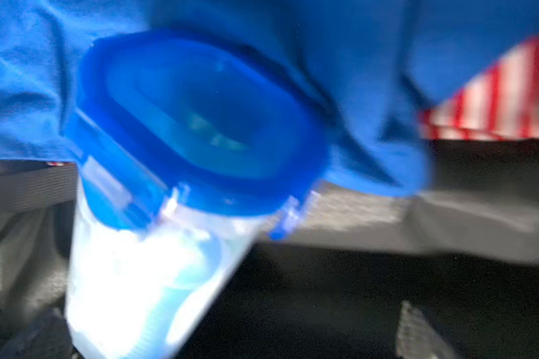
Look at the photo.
Q1. alignment move for the red-and-white striped cloth at pixel (486, 102)?
A1. right 8.4 cm; up 4.7 cm

Q2. What is the forward (approach-axis) distance from the jaw tips to the red-and-white striped cloth at pixel (486, 102)?
A2. 3.9 cm

